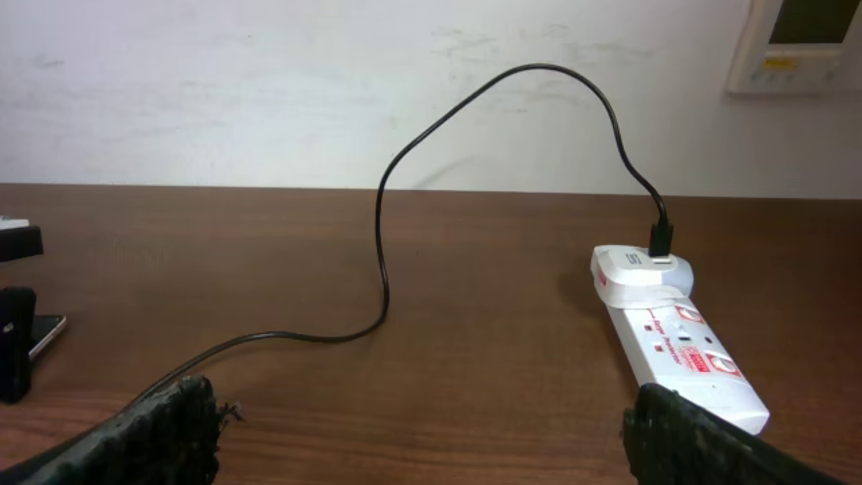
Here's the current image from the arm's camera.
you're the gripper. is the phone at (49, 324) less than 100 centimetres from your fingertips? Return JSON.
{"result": true}

